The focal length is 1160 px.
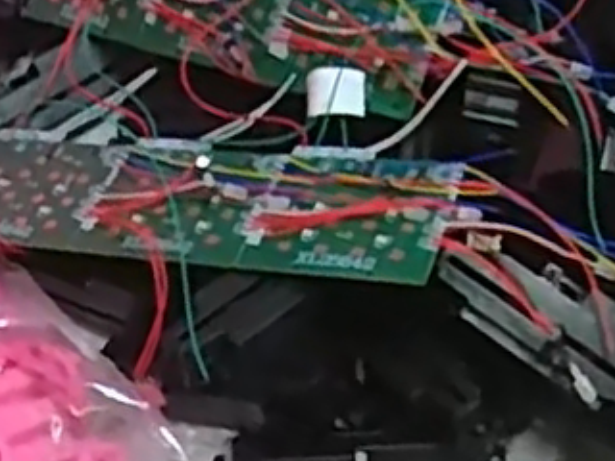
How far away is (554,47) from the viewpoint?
46.8cm

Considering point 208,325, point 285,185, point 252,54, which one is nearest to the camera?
point 208,325

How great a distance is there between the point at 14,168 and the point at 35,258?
57 mm

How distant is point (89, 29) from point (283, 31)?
0.105 metres

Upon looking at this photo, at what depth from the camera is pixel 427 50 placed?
0.485 m

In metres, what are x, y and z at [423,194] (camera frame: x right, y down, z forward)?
(0.044, -0.013, 0.441)

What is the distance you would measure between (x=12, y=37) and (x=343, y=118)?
21.4 cm

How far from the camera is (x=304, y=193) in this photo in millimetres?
455

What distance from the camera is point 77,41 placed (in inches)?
22.03

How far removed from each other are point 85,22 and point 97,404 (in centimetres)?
20.0

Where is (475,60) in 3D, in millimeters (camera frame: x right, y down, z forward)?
(67, -67, 468)

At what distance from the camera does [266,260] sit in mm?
435

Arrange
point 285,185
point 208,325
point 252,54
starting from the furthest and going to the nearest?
point 252,54 > point 285,185 > point 208,325

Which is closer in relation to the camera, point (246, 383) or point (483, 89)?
point (246, 383)

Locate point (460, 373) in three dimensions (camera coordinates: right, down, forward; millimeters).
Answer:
(59, 55, 447)

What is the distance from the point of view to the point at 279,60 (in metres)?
0.513

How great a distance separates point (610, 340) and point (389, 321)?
81mm

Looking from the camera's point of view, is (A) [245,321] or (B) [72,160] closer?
(A) [245,321]

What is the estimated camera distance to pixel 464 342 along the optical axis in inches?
17.45

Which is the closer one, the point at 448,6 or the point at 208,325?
the point at 208,325

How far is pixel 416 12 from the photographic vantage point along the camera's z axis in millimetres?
487

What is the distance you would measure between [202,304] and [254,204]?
2.11 inches

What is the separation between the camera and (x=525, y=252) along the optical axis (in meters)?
0.445
